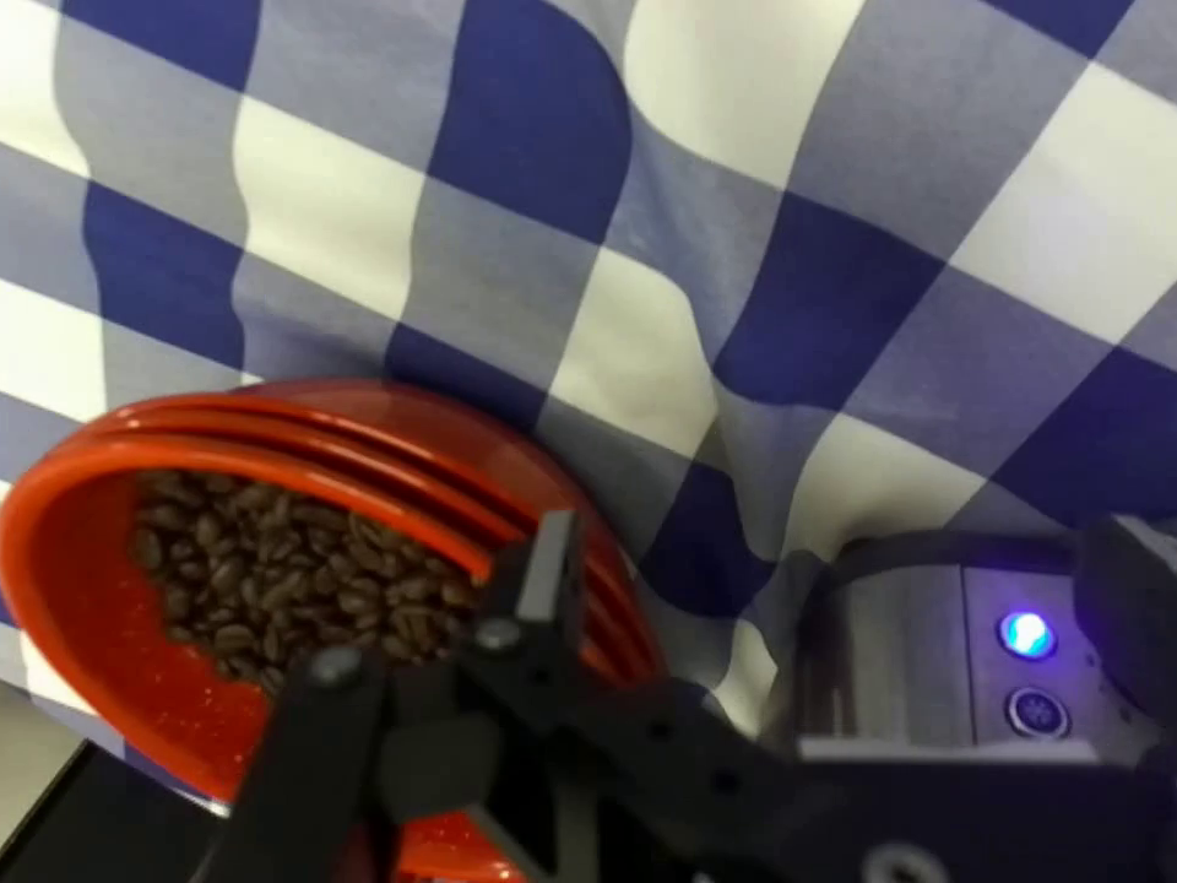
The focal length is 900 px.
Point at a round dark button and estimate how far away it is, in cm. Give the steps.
Pixel: (1035, 713)
Opposite edges: (1007, 710), (1068, 715)
Span in the image = √((1068 - 1007)² + (715 - 710)²) = 61 px
Physical span ≈ 1.1 cm
Distance from the camera = focal length × physical span / span in the image = 900 × 1.1 / 61 = 16.2 cm
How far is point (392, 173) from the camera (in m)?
0.196
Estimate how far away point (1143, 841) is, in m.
0.086
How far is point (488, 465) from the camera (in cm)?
18.4
